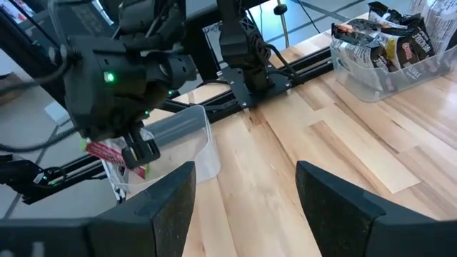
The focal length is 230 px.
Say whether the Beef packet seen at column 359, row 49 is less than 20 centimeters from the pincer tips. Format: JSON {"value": false}
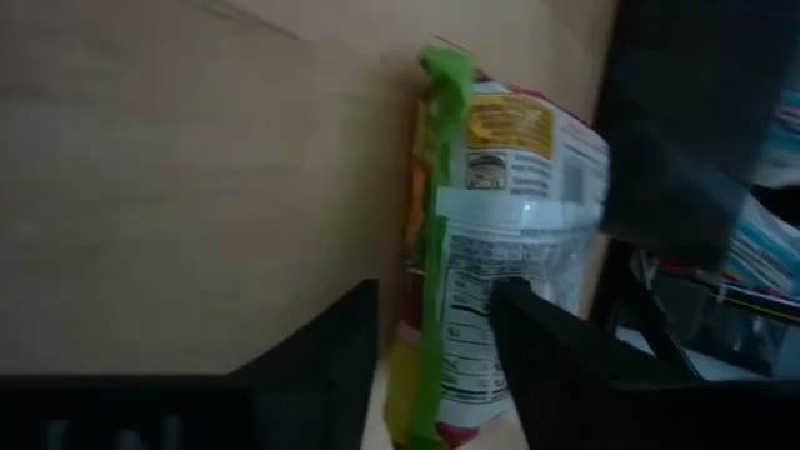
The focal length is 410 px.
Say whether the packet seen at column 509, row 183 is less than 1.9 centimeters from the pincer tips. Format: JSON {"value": false}
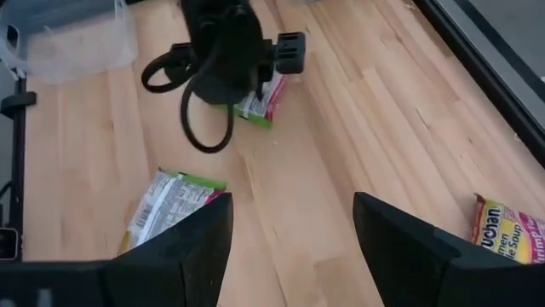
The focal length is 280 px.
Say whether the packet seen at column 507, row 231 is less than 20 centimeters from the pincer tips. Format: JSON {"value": false}
